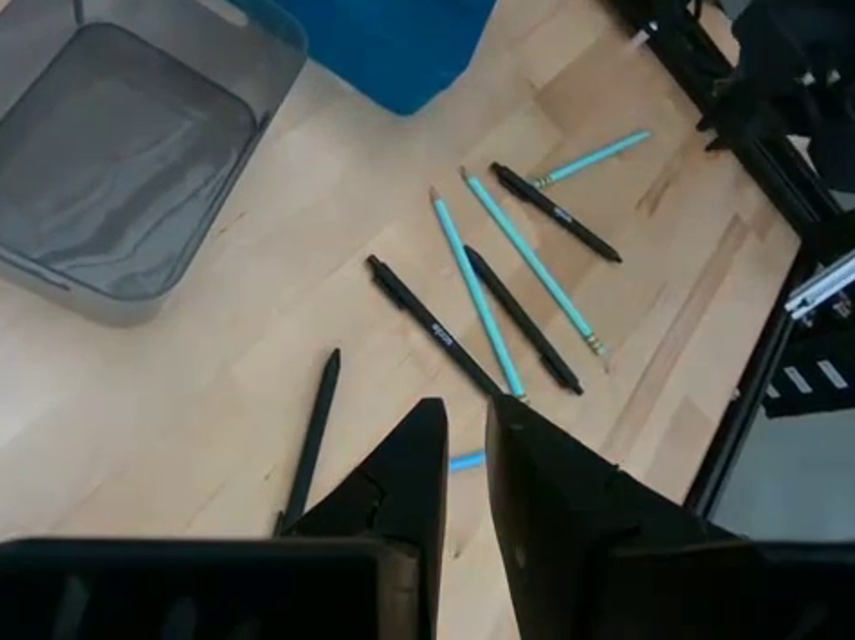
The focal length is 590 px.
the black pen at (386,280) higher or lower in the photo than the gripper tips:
Higher
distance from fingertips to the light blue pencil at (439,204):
35.0cm
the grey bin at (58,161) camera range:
33.5cm
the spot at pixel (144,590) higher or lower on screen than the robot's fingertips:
Lower
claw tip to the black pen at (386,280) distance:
29.7cm
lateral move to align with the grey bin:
Left: 20.8cm
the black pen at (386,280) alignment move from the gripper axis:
Left: 1.9cm, down: 5.6cm
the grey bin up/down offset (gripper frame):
Up: 2.8cm
